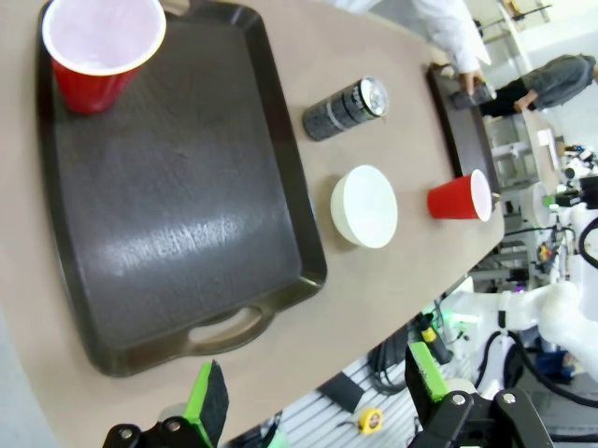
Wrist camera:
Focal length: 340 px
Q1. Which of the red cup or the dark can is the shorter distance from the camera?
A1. Pretty sure it's the red cup.

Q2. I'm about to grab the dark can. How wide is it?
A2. Probably around 4.8 cm.

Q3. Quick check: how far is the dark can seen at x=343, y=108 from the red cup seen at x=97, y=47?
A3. Around 28.7 cm.

